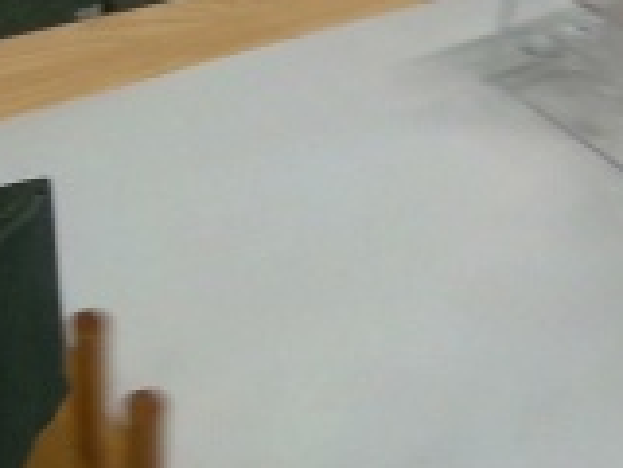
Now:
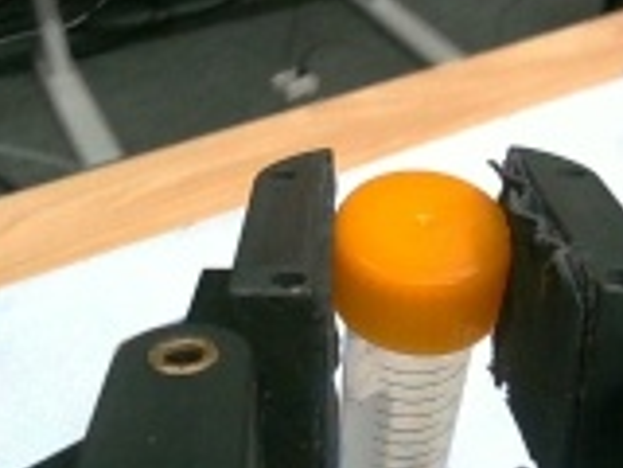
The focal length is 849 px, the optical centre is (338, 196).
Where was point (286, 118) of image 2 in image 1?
[57, 33]
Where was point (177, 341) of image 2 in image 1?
on the gripper
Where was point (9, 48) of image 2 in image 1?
out of view
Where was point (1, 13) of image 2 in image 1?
out of view
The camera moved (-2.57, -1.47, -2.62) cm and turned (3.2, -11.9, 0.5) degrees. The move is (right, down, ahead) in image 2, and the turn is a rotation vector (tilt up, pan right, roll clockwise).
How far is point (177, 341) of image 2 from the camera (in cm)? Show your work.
Same point in image 1: it moves with the camera, so can't triangulate
Depth by eye ~ 7.2 cm
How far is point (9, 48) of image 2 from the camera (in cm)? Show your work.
Same point in image 1: out of view, so can't triangulate
Depth by eye ~ 189.4 cm
